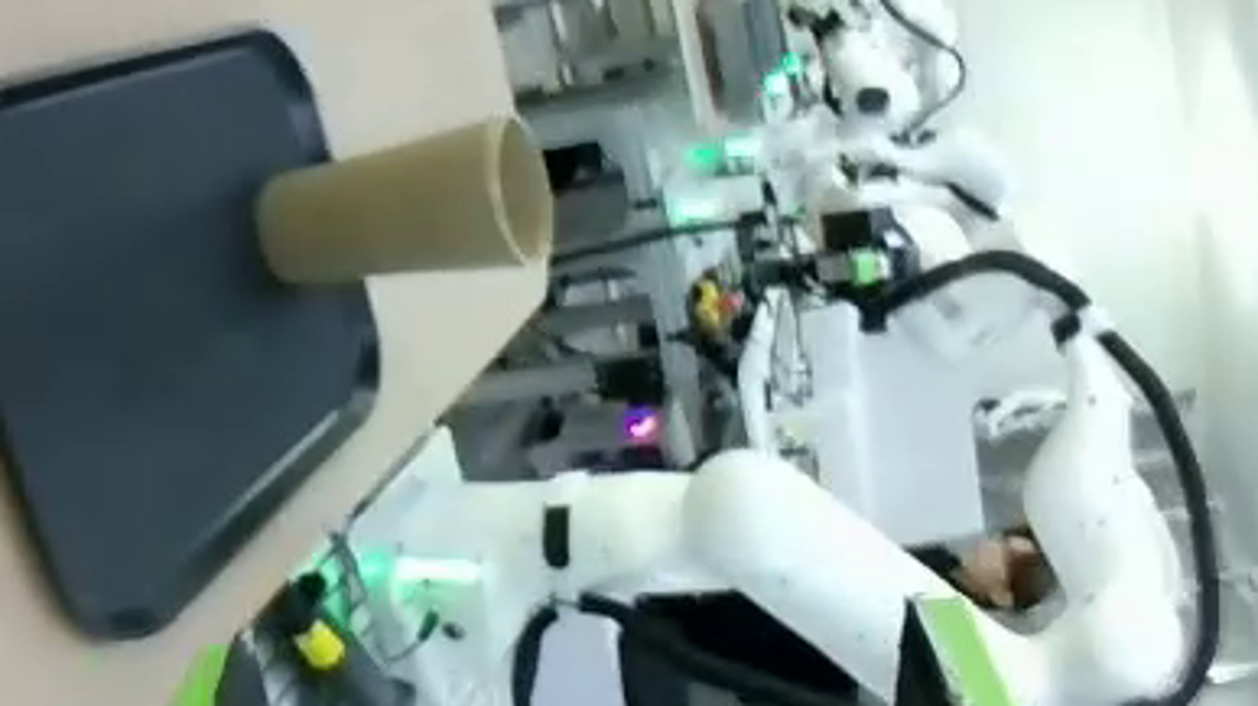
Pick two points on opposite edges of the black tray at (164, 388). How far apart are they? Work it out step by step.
True size ≈ 26.3 cm
Edge pixels: (93, 65), (227, 561)
Apparent size = sqrt((227 - 93)^2 + (561 - 65)^2) = 514 px
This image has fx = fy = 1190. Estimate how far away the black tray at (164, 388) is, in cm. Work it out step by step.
Distance from the camera = focal length * true size / apparent size = 1190 * 26.3 / 514 = 60.9 cm
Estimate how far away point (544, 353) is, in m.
2.806
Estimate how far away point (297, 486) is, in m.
0.663
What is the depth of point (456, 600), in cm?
102.9
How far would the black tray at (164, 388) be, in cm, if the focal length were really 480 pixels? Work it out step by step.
Distance from the camera = focal length * true size / apparent size = 480 * 26.3 / 514 = 24.6 cm
